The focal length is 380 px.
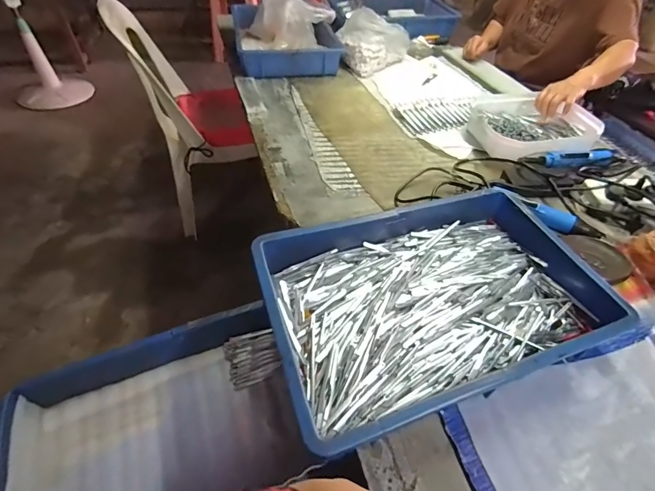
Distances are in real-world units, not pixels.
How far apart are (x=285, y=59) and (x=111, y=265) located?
0.983m

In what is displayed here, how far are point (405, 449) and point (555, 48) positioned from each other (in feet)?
4.035

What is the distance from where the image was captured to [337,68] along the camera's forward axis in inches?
44.42

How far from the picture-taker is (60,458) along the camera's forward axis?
0.577 meters

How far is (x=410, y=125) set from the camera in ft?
3.001

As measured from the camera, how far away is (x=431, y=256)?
560 mm

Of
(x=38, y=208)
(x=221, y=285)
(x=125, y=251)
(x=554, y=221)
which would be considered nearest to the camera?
(x=554, y=221)

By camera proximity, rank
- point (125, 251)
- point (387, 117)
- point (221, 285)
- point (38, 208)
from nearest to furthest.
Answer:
1. point (387, 117)
2. point (221, 285)
3. point (125, 251)
4. point (38, 208)

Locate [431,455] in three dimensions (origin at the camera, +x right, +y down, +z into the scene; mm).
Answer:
(115, 229, 408)

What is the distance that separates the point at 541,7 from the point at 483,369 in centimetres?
123.5

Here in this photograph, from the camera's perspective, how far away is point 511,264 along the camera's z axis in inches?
21.98

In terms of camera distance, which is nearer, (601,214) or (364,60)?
(601,214)

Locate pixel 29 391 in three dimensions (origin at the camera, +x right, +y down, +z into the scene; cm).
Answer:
(-41.9, 20.6, 59.0)

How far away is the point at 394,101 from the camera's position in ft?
3.255

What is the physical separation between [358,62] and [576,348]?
0.992 metres

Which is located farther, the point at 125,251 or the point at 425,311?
the point at 125,251

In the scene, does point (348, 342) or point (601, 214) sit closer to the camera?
point (348, 342)

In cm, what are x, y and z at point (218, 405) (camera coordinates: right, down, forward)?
(-16.6, 24.8, 61.6)

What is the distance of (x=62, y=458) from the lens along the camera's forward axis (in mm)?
578

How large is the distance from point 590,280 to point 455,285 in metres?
0.189

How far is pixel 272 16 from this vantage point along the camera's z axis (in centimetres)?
123.5

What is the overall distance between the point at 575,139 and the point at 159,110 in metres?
1.203

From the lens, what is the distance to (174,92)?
1448 millimetres
